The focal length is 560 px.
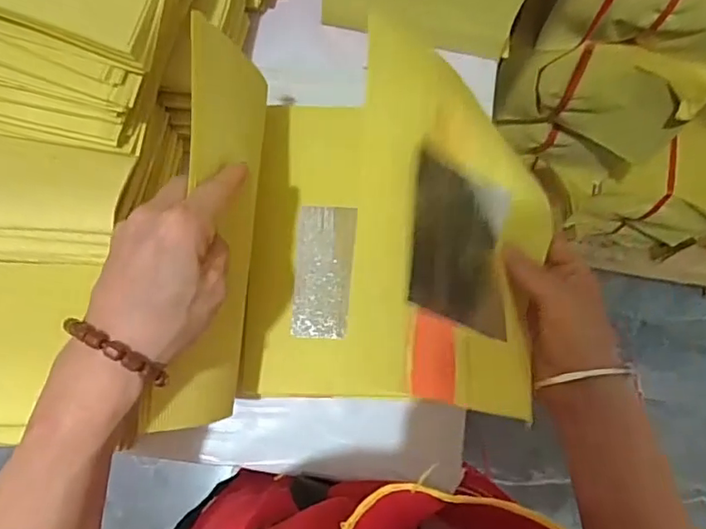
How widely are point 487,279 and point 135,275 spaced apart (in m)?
0.206

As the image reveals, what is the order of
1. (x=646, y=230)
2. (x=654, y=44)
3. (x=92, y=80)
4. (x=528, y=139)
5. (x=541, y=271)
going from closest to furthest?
(x=92, y=80) → (x=541, y=271) → (x=654, y=44) → (x=528, y=139) → (x=646, y=230)

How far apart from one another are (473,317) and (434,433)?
0.130m

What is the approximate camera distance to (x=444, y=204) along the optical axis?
0.342 m

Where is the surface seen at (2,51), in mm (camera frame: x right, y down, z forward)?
(-201, -122, 317)

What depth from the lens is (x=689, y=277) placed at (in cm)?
136.6

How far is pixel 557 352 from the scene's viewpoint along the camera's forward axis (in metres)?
0.355

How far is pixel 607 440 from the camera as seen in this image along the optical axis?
34.0 cm

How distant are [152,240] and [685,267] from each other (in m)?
1.392

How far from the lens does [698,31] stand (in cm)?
58.7

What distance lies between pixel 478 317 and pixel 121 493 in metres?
1.130

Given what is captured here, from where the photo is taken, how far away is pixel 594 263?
1.326 m

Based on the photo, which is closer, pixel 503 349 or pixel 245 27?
pixel 503 349

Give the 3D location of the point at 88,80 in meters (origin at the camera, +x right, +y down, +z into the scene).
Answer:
(-0.156, -0.108, 0.327)

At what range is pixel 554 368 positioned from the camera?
0.351 metres

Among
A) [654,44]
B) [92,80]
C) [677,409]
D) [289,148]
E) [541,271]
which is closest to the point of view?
[92,80]

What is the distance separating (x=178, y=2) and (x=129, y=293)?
0.798 feet

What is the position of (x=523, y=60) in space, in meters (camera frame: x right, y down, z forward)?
(0.196, -0.236, 0.667)

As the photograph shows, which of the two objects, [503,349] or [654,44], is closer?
[503,349]

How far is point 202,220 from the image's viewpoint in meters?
0.277

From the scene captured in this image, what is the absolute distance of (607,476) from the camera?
1.107 feet

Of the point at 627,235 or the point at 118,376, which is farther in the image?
the point at 627,235

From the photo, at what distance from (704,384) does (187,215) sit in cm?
145.7
